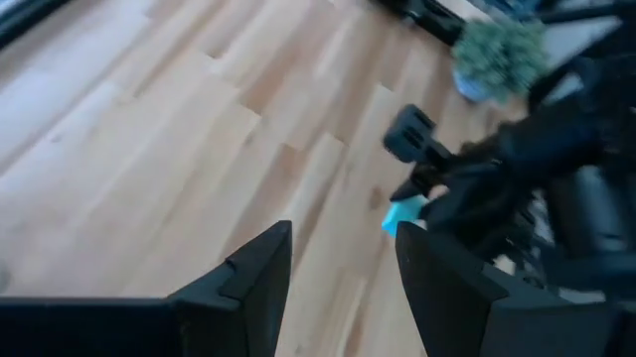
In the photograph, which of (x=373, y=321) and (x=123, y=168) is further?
(x=373, y=321)

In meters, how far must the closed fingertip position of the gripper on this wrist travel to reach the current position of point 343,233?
0.312

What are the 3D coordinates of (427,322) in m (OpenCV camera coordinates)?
(0.029, 0.038, 0.085)

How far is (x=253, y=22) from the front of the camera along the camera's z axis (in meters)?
0.495

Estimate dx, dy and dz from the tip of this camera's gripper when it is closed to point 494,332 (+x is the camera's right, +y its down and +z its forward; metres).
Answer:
(0.022, 0.009, -0.050)

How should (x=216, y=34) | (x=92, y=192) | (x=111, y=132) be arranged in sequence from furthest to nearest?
(x=216, y=34), (x=111, y=132), (x=92, y=192)

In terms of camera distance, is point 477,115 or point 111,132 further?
point 477,115

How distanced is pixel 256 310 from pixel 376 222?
389mm

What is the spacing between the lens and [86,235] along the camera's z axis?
0.317 m

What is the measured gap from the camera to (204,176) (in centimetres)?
38.1

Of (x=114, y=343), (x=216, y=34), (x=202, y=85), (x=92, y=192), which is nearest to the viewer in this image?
(x=114, y=343)

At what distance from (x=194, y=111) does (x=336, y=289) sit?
283 millimetres

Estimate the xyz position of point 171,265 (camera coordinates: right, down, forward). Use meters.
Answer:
(-0.155, 0.088, 0.334)

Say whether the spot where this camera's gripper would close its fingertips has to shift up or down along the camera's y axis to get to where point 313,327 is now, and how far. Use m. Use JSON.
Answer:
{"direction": "down", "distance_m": 0.146}

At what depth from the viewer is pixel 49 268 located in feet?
0.972

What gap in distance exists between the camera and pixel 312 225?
1.333ft

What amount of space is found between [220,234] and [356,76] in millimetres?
334

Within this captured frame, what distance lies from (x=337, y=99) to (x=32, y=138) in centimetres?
37.4

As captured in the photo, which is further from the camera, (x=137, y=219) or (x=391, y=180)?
(x=391, y=180)

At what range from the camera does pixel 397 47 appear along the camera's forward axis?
0.595 metres

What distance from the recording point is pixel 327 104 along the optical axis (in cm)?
48.7

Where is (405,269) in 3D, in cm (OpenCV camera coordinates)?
(2.6, 2.7, 9.7)

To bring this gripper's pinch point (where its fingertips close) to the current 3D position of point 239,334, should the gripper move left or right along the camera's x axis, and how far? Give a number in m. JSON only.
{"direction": "left", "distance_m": 0.024}

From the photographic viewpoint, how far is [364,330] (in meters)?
0.380

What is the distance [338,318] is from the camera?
37.5cm

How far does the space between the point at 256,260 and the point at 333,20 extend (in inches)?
22.52

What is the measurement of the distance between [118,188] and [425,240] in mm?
353
